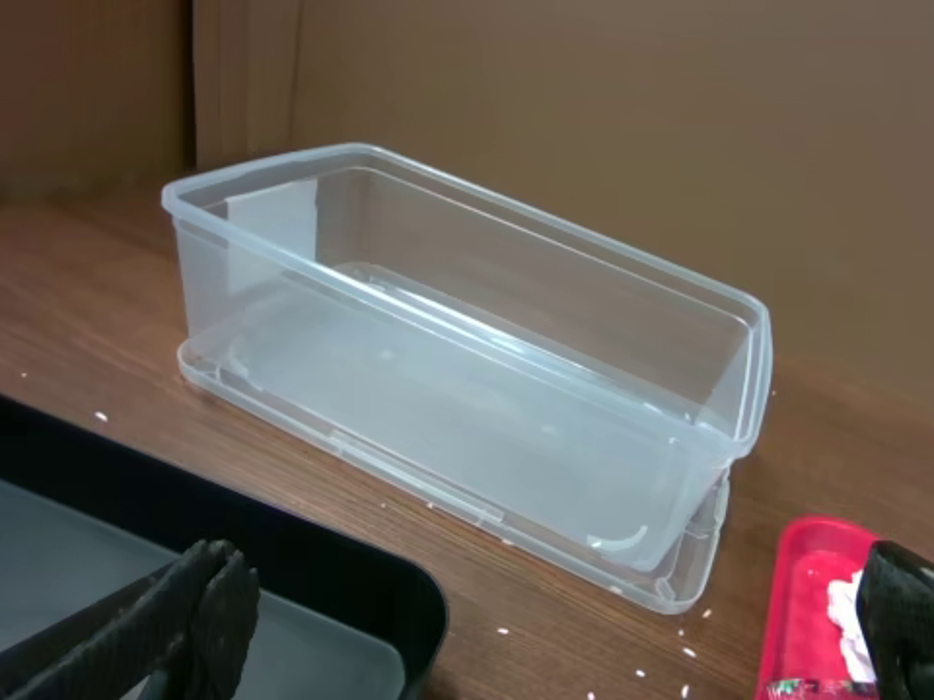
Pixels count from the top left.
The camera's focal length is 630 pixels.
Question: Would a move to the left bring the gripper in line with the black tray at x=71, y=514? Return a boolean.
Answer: True

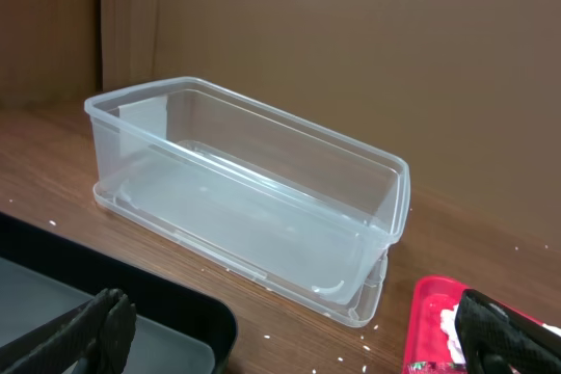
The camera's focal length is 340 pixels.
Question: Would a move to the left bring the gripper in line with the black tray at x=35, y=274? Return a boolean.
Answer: True

